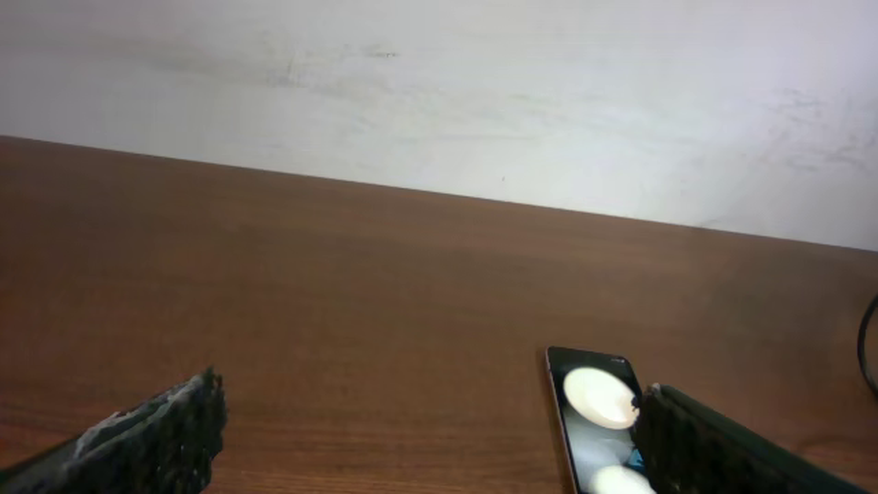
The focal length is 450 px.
Give me the side offset to the phone near (596, 389), measured from the fingertips. Use cm. Close to 11.8 centimetres right.
How far forward along the gripper's axis does the phone near (596, 389) sit relative to the gripper's fingertips (cm)? About 18.3 centimetres, forward only.
